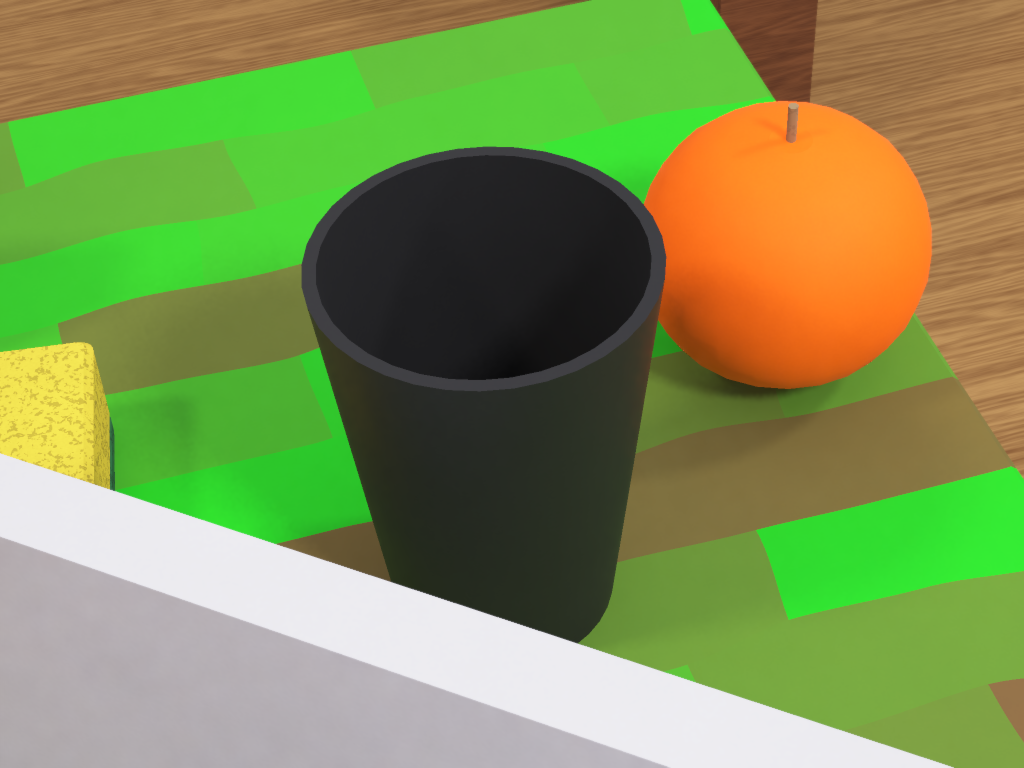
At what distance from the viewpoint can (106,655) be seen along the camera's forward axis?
28.8 centimetres

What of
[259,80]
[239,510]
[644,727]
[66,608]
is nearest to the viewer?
[644,727]

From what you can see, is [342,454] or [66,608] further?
[342,454]

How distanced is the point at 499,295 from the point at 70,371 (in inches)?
4.41

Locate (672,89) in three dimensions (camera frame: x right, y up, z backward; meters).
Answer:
(0.049, 0.090, -0.621)

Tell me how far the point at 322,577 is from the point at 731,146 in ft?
0.828

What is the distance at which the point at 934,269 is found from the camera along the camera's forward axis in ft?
5.294

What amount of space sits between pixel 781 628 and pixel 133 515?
9.03 inches

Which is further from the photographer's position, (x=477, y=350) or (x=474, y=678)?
(x=477, y=350)

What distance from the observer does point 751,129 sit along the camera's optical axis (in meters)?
0.499

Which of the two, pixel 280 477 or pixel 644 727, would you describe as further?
pixel 280 477

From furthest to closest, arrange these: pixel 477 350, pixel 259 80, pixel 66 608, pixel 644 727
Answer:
pixel 259 80 → pixel 477 350 → pixel 66 608 → pixel 644 727

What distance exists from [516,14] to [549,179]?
1470 mm

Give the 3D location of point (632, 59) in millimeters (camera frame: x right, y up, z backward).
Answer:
(37, 101, -632)

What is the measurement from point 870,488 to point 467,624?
0.258 m

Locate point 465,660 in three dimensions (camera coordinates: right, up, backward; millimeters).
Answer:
(-6, -35, -260)

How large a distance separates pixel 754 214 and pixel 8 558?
24.8 cm

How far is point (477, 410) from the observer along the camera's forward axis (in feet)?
1.293

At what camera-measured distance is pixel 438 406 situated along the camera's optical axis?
39.5 cm

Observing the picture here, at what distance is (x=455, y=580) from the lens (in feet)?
1.455

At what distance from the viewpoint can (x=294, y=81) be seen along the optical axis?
631 mm

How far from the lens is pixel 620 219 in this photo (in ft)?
1.413

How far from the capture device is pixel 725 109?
2.011 feet
